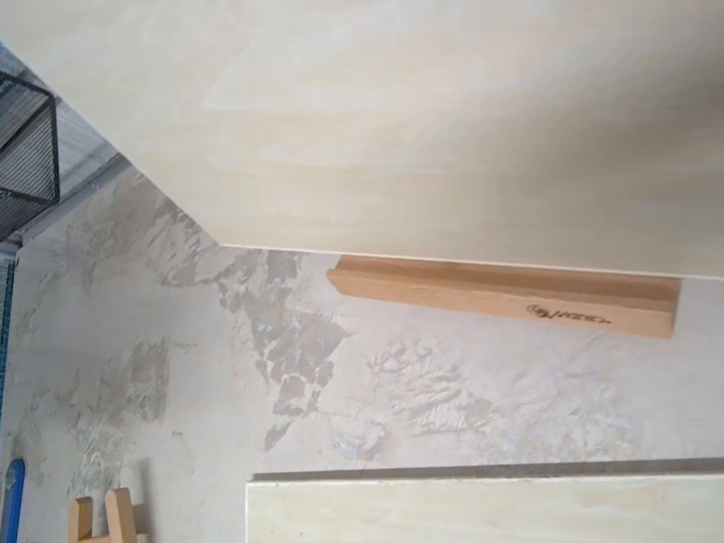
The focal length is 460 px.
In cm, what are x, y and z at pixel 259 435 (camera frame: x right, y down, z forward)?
(-8.4, 13.0, 38.8)

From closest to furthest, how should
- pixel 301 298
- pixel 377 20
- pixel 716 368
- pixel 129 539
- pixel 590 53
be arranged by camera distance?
pixel 590 53, pixel 377 20, pixel 716 368, pixel 301 298, pixel 129 539

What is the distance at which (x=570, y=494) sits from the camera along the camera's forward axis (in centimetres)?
22.8

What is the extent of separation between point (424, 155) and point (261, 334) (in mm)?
262

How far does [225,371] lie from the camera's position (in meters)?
0.432

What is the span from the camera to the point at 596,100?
0.142 metres

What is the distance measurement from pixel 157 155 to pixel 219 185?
0.134 feet

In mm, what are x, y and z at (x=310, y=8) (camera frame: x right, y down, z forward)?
(-16, -82, 168)

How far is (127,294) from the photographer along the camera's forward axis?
0.569 metres

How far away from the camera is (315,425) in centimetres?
35.3

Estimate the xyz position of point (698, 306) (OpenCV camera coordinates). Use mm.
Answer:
(171, 16, 216)

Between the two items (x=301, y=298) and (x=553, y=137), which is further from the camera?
(x=301, y=298)

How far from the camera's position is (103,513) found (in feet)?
1.670

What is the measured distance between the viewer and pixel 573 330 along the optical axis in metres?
0.250

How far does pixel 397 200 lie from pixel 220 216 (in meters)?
0.159

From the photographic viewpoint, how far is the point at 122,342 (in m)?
0.553

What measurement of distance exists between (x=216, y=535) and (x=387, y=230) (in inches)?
12.11

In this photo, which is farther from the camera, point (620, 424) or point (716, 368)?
point (620, 424)

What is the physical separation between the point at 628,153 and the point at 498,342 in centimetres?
14.9

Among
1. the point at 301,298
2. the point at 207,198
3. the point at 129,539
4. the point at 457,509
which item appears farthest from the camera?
the point at 129,539

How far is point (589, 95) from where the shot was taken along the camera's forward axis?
0.142m

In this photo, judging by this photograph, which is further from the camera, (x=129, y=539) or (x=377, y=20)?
(x=129, y=539)

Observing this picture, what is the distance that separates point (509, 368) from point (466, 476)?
0.068 m
